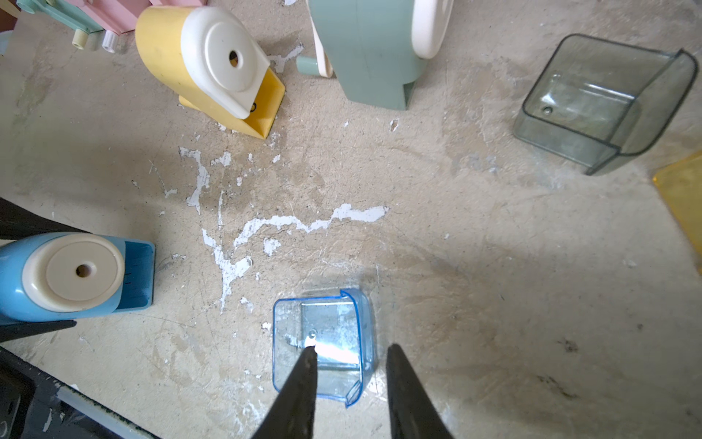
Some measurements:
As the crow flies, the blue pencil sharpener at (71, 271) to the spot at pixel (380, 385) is 0.212 m.
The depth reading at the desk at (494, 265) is 0.149 m.
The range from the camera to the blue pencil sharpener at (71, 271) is 0.160 m.
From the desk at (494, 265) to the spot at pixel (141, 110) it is 0.374 m.
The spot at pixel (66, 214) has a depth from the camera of 0.283 m.
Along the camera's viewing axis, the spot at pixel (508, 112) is 0.162 m out.
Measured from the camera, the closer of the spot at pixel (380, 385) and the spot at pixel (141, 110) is the spot at pixel (380, 385).
